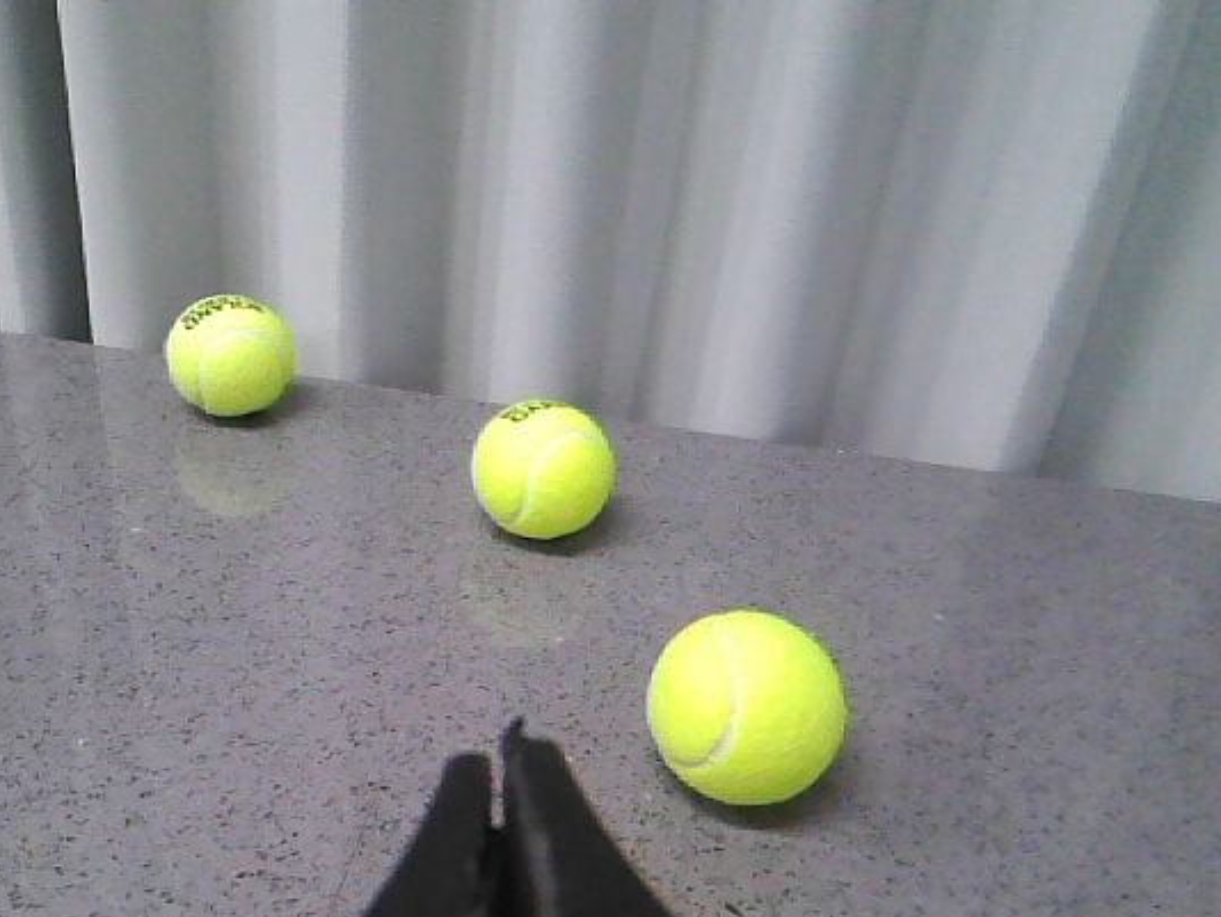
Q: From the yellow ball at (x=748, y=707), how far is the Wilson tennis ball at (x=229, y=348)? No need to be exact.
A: 35 centimetres
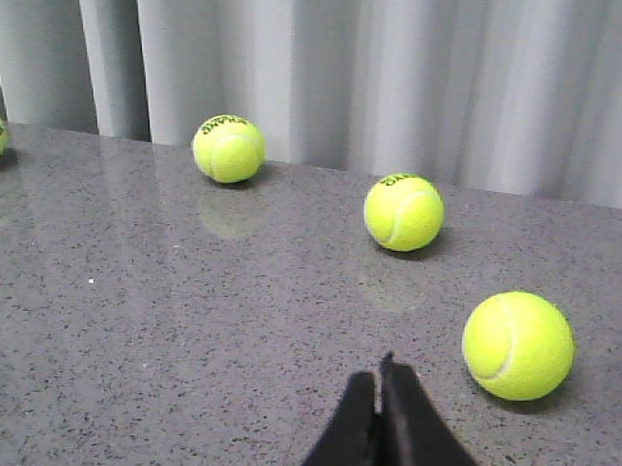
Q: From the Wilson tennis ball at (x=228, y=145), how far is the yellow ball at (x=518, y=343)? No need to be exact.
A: 35 centimetres
